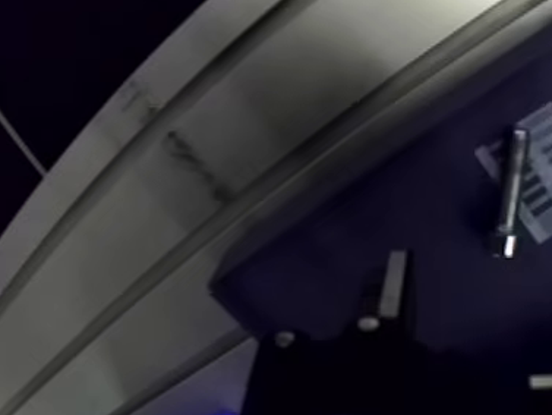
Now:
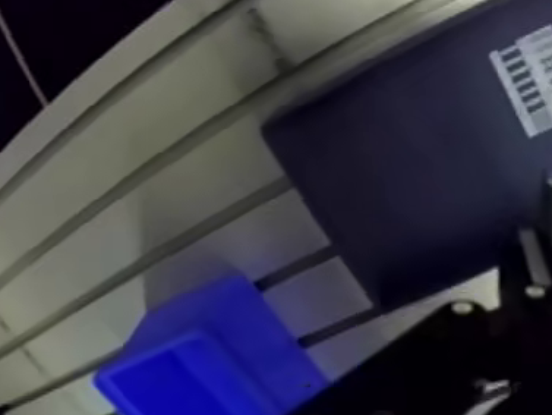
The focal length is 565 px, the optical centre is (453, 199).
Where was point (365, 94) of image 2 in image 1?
[327, 221]
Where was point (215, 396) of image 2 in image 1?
out of view
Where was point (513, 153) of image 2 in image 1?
[518, 265]
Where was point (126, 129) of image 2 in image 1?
[73, 278]
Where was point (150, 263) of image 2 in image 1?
[136, 404]
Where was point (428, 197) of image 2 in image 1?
[426, 324]
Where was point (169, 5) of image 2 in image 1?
[80, 138]
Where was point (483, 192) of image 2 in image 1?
[492, 311]
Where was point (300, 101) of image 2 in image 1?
[247, 250]
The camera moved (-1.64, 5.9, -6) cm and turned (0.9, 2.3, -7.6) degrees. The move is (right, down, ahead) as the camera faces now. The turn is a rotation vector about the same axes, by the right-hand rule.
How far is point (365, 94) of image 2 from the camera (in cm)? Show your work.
Match in image 1: (327, 221)
Lens distortion: small
With the camera's turn undone = (327, 221) rotated by (-0.9, -2.3, 7.6) degrees = (301, 212)
Disparity in y = 212 - 94 = 118 px
Pixels from centre = 212 - 199 = 13 px
Depth = (focal length · move down - pixels from centre · move ahead) / disparity = (565 · 5.9 - 13 · (-6)) / 118 = (3333.5 - (-78)) / 118 = 3411.5 / 118 = 28.9 cm
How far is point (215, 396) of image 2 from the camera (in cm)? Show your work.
Match in image 1: out of view, so can't triangulate
Estimated depth ≈ 37.5 cm
